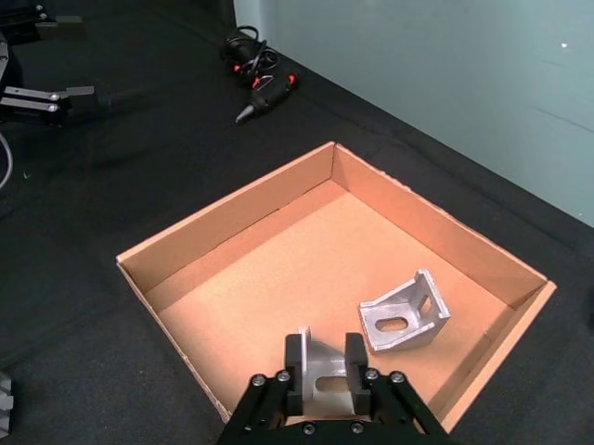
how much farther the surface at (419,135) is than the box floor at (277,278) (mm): 131
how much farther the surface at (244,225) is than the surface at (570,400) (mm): 78
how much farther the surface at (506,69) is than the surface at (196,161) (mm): 197
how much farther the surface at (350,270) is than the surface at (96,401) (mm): 68
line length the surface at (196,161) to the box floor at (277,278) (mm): 163
